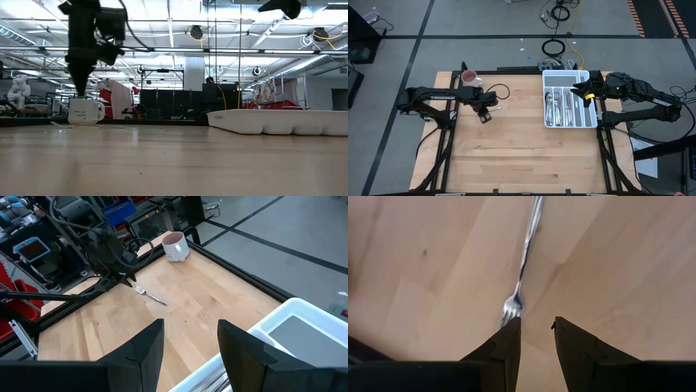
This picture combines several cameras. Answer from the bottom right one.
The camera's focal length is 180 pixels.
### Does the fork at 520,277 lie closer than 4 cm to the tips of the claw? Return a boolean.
false

